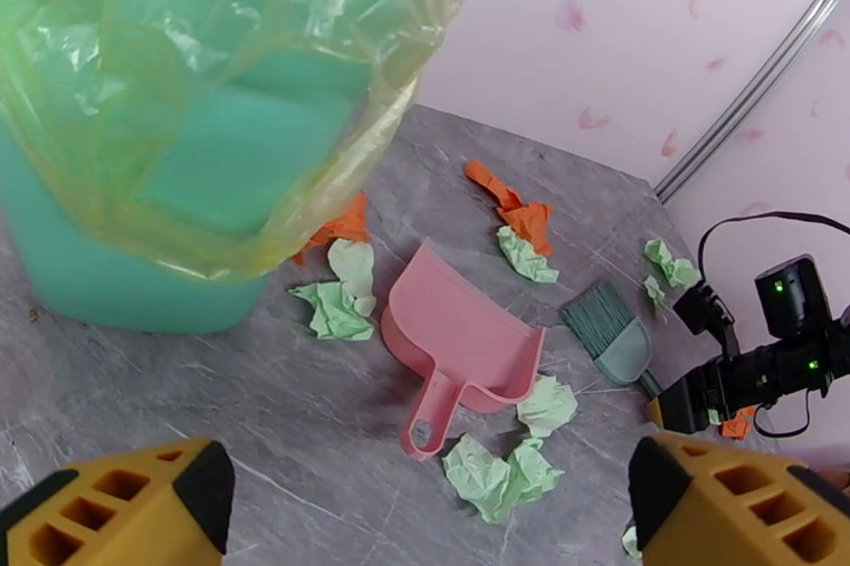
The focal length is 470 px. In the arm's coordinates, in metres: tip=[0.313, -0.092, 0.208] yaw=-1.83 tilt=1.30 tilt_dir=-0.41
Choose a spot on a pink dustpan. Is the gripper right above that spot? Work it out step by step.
Pink dustpan: at (476, 355)
Going straight down, the gripper lands at: (276, 537)
Offset right in the picture ≈ 0.144 m
Offset up in the picture ≈ 0.171 m
Picture right, in the arm's axes = (cos(yaw), sin(yaw)) = (cos(-1.83), sin(-1.83)) = (-0.256, -0.967)
Picture up, in the arm's axes = (-sin(yaw), cos(yaw)) = (0.967, -0.256)
Move = offset right × picture right + offset up × picture up = 0.144 × (-0.256, -0.967) + 0.171 × (0.967, -0.256) = (0.128, -0.183) m
Goal = tip + move = (0.313, -0.092) + (0.128, -0.183) = (0.441, -0.275) m
Distance to move = √(0.128² + (-0.183)²) = 0.223 m
Lined up (within 0.02 m)? 0.223 ≥ 0.02, so no
